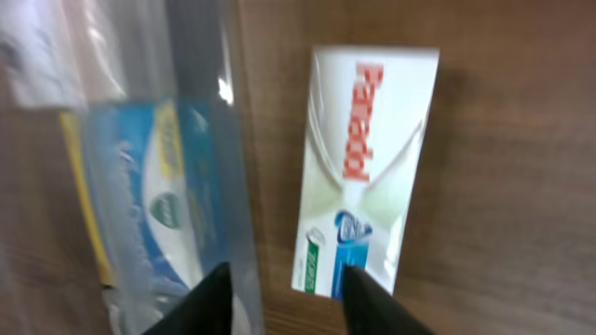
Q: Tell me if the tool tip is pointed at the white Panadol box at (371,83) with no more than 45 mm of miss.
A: nope
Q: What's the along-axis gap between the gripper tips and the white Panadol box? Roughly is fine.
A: The forward offset of the white Panadol box from the gripper's fingertips along the tool axis is 53 mm.
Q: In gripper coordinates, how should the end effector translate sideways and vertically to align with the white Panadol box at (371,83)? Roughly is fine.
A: Aligning the claw with the white Panadol box at (371,83) in the end effector's frame takes 30 mm right and 51 mm up.
